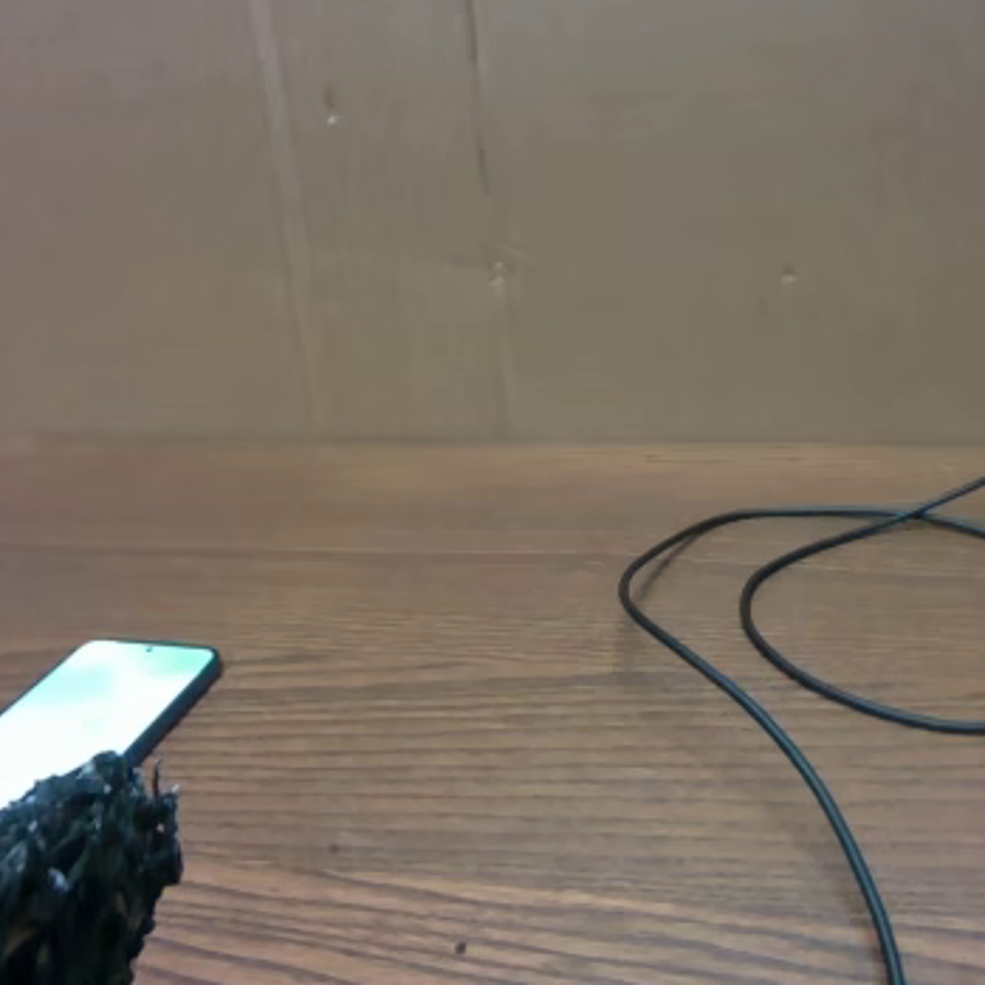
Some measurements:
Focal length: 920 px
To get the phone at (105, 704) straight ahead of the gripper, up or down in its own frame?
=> It's down in the gripper's frame.
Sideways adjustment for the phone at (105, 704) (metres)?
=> About 0.22 metres to the left, I think.
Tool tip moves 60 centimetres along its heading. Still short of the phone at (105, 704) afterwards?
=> No.
